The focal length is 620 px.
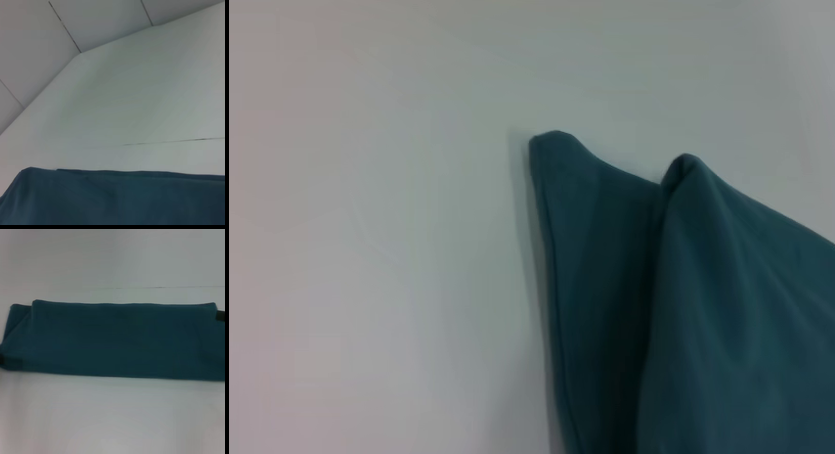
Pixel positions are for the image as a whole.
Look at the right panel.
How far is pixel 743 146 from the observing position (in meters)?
0.439

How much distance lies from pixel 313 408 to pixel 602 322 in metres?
0.124

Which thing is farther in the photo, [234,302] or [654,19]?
[654,19]

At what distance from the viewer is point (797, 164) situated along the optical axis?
0.469 m

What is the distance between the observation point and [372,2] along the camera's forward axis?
0.318m

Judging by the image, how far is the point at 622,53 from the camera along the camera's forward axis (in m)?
0.430

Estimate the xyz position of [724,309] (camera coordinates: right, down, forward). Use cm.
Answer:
(9.5, 4.1, 31.0)

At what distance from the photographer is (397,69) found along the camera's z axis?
0.977 ft

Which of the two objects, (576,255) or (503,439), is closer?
(503,439)

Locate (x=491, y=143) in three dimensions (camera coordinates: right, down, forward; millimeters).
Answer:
(-20, -40, 301)

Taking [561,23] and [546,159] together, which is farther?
[561,23]

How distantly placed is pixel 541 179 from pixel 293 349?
0.146 metres

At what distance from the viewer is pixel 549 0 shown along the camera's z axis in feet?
1.379

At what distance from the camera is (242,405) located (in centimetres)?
17.8

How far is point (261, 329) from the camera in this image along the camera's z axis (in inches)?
7.61

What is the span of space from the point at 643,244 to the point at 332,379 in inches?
6.67

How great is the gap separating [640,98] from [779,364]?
185 mm
